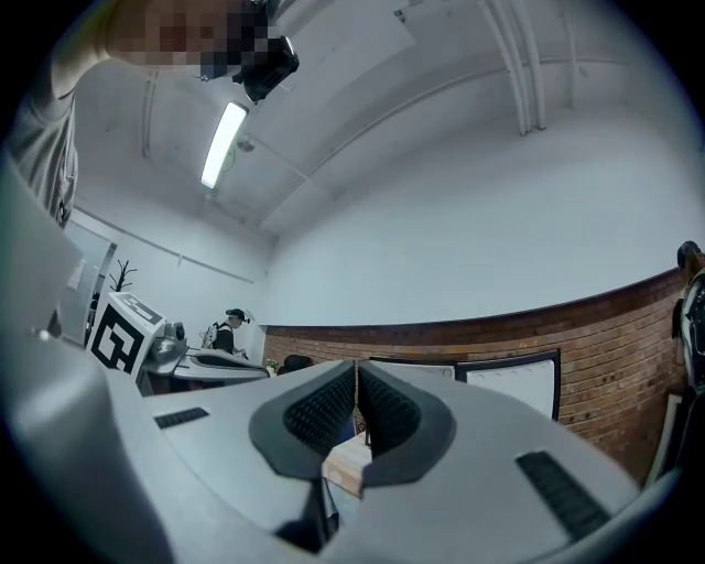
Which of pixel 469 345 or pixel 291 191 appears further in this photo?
pixel 291 191

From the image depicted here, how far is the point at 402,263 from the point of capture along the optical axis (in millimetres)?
1139

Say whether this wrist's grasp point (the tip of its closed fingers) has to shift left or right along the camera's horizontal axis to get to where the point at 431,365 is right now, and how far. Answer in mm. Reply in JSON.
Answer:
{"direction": "right", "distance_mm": 300}

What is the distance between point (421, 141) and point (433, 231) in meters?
1.066

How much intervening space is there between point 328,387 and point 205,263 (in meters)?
3.050

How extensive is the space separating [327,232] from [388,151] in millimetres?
1113

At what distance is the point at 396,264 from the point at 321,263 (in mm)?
908

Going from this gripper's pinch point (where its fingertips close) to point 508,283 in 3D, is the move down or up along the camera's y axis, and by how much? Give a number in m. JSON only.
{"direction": "up", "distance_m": 0.040}

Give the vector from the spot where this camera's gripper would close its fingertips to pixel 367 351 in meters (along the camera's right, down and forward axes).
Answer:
(0.100, 0.508, 1.149)

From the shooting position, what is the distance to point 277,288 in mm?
2374

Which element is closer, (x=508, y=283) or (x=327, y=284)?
(x=508, y=283)

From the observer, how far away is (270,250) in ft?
9.730

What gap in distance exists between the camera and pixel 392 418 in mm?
65

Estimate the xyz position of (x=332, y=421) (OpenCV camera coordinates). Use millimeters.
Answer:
(-12, 73, 71)

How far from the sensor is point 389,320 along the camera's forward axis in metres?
1.080

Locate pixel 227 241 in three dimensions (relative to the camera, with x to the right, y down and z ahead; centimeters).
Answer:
(-214.5, -65.9, 234.8)

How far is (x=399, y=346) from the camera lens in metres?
1.104

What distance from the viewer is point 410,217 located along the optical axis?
3.957 feet

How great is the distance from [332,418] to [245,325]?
2983mm

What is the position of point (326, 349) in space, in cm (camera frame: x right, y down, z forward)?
(-28.2, 67.0, 154.1)

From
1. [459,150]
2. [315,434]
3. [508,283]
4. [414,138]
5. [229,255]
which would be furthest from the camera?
[229,255]

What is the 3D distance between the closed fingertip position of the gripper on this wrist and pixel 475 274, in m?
0.979

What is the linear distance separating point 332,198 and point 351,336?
1.678m

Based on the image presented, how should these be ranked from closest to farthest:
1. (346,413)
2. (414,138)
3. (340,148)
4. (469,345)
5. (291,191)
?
(346,413), (469,345), (414,138), (340,148), (291,191)

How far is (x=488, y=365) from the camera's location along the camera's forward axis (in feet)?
1.408

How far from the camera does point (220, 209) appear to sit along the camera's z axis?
2.266m

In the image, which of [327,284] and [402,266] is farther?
[327,284]
